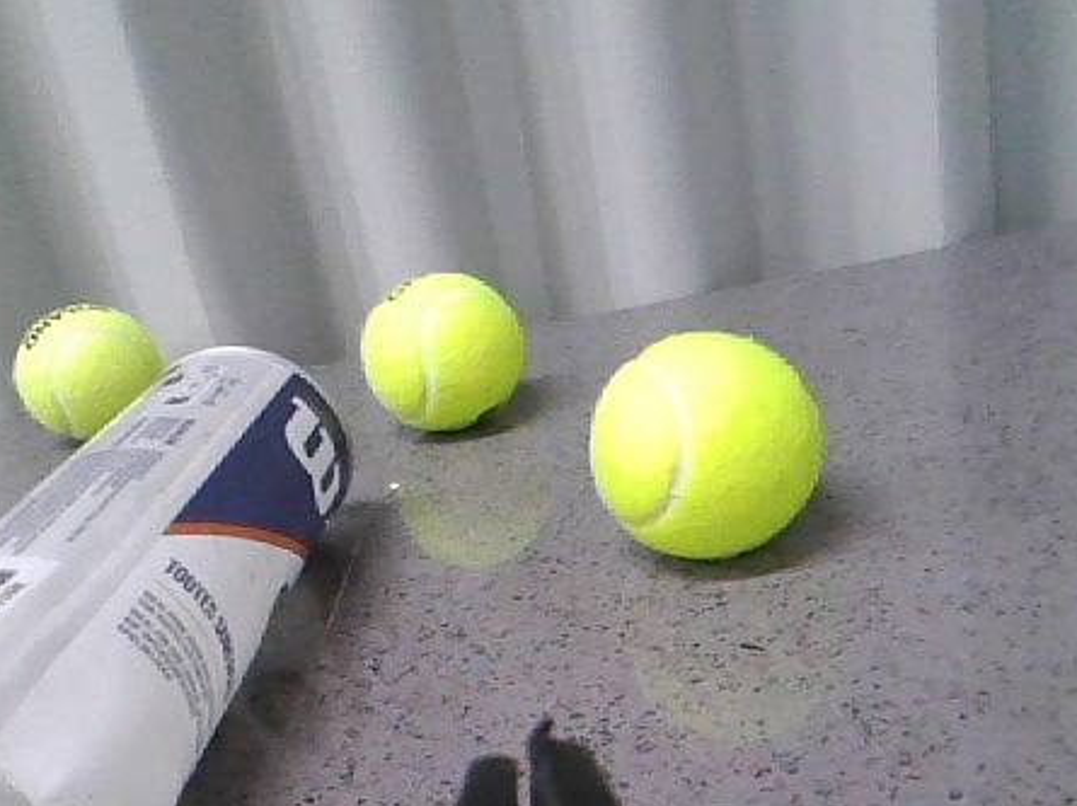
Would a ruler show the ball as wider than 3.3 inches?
No
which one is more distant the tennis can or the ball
The ball
